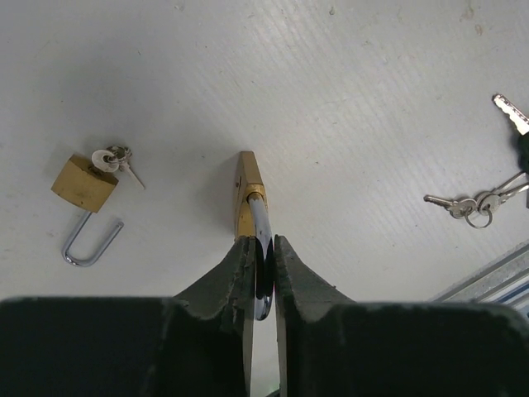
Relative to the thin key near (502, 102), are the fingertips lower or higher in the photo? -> lower
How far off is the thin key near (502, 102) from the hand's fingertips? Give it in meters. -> 0.190 meters
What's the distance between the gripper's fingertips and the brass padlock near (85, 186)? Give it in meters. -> 0.119 meters
